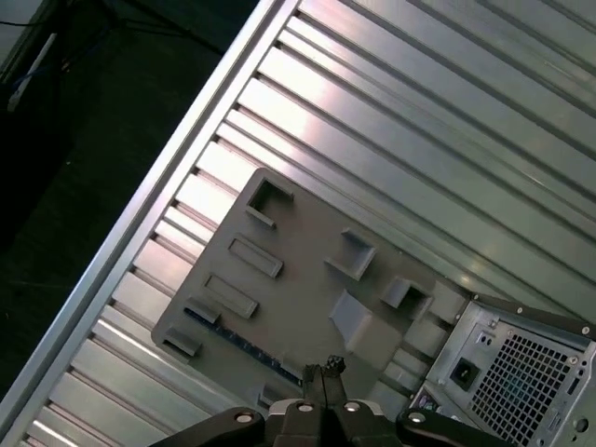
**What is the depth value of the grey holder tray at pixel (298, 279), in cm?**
It's roughly 37.1 centimeters from the lens.

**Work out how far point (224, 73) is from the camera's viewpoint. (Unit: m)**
0.384 meters.

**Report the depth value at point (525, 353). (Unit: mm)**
286 millimeters.

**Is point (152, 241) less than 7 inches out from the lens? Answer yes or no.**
No.

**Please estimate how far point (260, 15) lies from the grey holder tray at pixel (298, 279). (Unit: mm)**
Looks like 280 millimeters.

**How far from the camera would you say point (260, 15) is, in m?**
I'd say 0.386 meters.

